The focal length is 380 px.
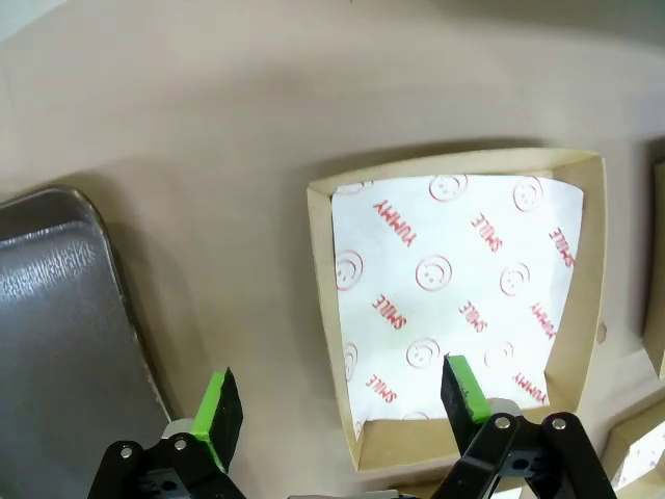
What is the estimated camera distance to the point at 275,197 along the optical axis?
163 mm

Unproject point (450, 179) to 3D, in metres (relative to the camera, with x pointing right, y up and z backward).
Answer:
(0.053, 0.034, -0.160)

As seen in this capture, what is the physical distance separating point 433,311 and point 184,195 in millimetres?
131

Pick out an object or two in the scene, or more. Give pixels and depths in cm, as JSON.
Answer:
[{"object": "printed white paper", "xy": [457, 282], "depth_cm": 17.6}]

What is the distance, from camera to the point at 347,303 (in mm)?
177

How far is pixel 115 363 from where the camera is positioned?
0.182m

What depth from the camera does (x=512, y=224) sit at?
0.169 metres

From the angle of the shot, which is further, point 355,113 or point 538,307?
point 538,307

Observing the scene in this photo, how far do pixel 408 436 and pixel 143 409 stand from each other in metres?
0.153

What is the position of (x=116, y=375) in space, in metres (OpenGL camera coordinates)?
(-0.123, -0.070, -0.184)

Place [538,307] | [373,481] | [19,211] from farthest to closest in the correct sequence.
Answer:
1. [373,481]
2. [538,307]
3. [19,211]

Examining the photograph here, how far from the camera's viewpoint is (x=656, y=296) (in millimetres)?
175

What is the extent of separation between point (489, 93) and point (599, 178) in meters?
0.068

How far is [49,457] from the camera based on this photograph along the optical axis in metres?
0.207

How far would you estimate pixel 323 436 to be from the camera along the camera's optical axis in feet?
0.654

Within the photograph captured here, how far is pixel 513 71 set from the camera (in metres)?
0.150

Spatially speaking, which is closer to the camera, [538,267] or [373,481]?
[538,267]
